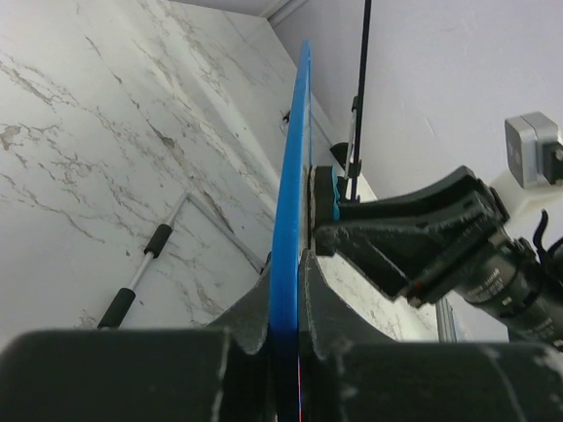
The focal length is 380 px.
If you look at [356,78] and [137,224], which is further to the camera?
[356,78]

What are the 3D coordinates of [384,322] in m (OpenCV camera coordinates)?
(0.150, 0.162, 0.549)

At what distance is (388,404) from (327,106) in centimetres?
83.0

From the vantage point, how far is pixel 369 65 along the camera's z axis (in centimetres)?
76.6

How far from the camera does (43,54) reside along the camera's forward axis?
265mm

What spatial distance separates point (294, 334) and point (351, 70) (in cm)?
77.8

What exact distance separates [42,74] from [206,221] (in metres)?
0.155

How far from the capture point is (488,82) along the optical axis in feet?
2.345

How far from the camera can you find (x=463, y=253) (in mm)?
259

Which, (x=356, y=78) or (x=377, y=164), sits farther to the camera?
(x=377, y=164)

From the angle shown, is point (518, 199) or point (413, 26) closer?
point (518, 199)

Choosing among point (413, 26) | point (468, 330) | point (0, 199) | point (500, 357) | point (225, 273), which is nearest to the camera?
point (500, 357)

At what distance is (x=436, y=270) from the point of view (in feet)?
0.885

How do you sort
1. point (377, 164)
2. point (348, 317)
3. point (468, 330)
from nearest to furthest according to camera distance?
1. point (348, 317)
2. point (377, 164)
3. point (468, 330)

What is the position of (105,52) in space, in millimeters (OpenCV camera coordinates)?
(-145, -131, 318)

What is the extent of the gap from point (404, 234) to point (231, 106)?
0.279m

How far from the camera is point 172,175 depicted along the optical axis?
0.318 metres

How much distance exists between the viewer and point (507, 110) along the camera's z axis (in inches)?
28.48

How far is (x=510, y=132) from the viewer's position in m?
0.253

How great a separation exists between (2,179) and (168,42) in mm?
264

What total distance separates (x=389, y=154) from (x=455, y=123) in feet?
0.479

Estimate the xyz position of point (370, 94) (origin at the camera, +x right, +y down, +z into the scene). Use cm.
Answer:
(18.6, -24.2, 78.7)

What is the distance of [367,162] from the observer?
0.848 meters
